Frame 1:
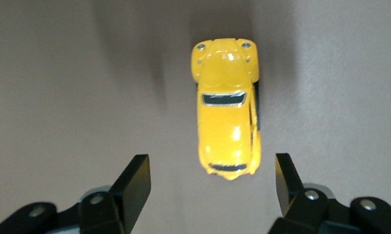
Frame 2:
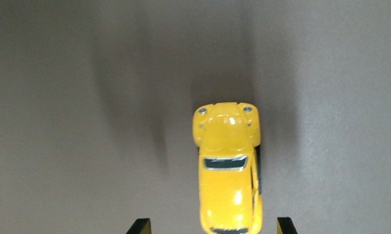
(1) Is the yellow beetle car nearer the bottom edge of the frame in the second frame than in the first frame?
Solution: yes
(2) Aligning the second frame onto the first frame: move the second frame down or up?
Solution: up
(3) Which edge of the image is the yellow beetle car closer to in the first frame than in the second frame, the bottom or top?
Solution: top
